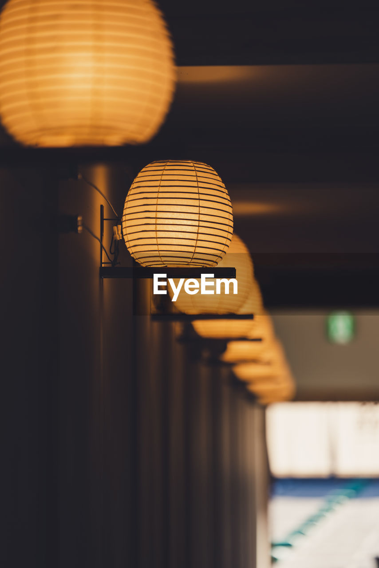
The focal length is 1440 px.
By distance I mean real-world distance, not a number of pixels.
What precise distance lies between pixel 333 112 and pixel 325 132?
17.7 inches

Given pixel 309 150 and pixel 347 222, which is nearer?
pixel 309 150

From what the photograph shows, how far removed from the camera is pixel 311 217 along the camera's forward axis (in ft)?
42.1

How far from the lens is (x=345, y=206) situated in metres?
12.1

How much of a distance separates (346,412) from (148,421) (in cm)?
3018

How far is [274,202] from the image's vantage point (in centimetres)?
1191

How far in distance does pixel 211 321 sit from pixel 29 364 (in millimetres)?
3706

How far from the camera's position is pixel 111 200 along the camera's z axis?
6.82 meters

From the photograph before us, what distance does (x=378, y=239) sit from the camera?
14.8 m

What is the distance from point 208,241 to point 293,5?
1849 mm

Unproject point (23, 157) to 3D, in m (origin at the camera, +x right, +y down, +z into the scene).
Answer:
(-0.35, -0.26, 3.00)

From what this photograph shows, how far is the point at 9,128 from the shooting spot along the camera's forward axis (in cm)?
301

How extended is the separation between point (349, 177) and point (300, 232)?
13.8 ft

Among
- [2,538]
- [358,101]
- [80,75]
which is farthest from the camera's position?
[358,101]

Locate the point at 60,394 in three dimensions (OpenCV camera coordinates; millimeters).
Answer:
(-417, 357, 4637)

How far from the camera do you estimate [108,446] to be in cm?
644

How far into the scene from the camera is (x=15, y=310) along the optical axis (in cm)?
416

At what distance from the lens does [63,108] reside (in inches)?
108

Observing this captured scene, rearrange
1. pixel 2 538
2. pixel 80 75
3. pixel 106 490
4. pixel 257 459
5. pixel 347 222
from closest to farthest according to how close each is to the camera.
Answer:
pixel 80 75 → pixel 2 538 → pixel 106 490 → pixel 347 222 → pixel 257 459

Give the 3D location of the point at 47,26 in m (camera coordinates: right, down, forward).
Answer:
(-0.27, -0.49, 2.74)

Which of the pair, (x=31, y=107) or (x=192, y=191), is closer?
(x=31, y=107)

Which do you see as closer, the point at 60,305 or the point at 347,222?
the point at 60,305

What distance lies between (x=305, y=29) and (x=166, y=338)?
4.02 meters
